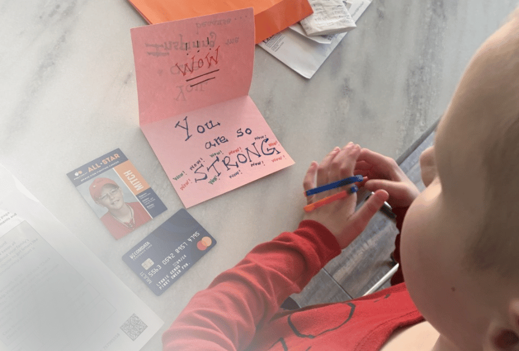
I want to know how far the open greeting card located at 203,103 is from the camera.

0.619 metres

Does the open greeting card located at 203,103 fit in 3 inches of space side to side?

nope

